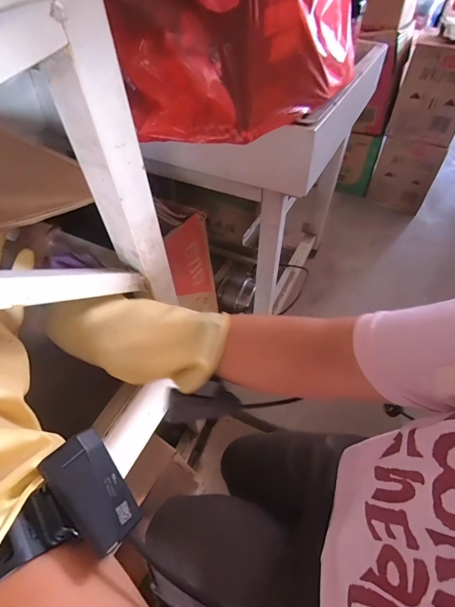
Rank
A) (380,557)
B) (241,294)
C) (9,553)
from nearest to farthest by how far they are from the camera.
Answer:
1. (9,553)
2. (380,557)
3. (241,294)

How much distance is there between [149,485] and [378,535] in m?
0.48

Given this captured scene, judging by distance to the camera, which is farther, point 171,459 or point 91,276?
point 171,459

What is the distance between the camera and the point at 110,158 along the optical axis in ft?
0.85

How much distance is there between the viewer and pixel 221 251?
3.670 feet

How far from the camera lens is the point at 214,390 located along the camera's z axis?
0.30 m

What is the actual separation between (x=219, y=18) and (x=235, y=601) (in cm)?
65.1

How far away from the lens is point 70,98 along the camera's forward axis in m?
0.23

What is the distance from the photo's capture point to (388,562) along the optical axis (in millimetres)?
227

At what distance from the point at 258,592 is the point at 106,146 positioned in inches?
20.88

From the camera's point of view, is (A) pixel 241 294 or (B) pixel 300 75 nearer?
(B) pixel 300 75

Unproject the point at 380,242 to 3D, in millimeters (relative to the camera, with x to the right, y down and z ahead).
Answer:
(611, -242, 1229)

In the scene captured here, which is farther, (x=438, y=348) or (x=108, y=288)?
(x=108, y=288)

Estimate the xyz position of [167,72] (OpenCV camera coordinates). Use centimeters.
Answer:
(-6.2, -24.2, 34.1)

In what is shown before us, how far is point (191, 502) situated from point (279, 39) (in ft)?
2.17

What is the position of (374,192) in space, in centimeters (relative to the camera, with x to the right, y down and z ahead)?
(61.8, -46.3, 129.9)

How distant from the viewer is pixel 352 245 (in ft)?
3.98

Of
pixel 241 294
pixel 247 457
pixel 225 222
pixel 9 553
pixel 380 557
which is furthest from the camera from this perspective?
pixel 225 222

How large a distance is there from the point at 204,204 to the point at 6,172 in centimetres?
69.3

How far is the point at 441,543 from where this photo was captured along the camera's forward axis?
19.3 cm

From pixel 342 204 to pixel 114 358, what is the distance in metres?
1.28

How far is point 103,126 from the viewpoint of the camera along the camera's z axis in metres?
0.24

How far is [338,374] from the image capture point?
0.935 feet
